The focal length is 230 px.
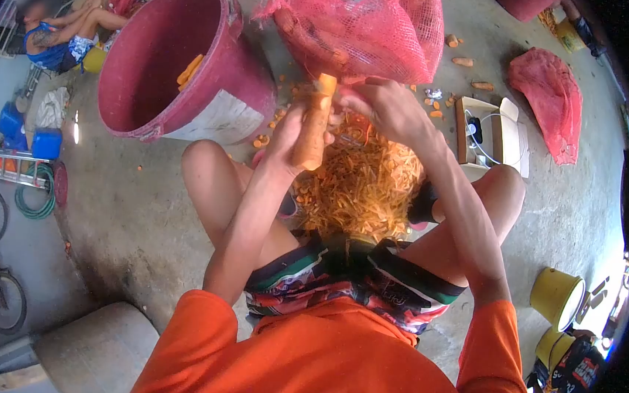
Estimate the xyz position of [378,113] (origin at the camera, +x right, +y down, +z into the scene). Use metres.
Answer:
(0.093, -0.118, 0.305)

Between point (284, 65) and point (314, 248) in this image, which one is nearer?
point (314, 248)

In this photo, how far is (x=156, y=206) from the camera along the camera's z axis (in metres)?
0.932

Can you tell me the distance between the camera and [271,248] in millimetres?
411

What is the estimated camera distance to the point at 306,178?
0.834m

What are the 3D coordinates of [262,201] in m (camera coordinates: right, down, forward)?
(-0.076, 0.007, 0.330)

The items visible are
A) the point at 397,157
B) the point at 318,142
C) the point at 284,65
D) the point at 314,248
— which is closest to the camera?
the point at 318,142

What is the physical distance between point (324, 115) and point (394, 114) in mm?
99

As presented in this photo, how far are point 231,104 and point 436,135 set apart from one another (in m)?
0.469

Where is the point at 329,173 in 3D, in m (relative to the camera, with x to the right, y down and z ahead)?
(0.054, -0.082, 0.800)

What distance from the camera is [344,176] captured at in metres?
0.777

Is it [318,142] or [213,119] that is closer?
[318,142]

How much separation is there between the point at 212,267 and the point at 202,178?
0.153 meters

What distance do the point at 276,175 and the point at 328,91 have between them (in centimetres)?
14.3

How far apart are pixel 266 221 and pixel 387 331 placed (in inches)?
11.72

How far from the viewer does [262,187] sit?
0.323m

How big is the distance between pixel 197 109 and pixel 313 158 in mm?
306

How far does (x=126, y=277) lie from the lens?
99.2 cm

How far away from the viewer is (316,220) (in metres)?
0.840

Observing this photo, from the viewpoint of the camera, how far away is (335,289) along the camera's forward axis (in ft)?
1.340

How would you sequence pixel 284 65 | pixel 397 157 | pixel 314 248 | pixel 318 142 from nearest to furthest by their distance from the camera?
pixel 318 142 → pixel 314 248 → pixel 397 157 → pixel 284 65

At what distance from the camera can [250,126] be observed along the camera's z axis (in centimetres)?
71.9

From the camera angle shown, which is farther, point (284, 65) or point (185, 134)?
point (284, 65)
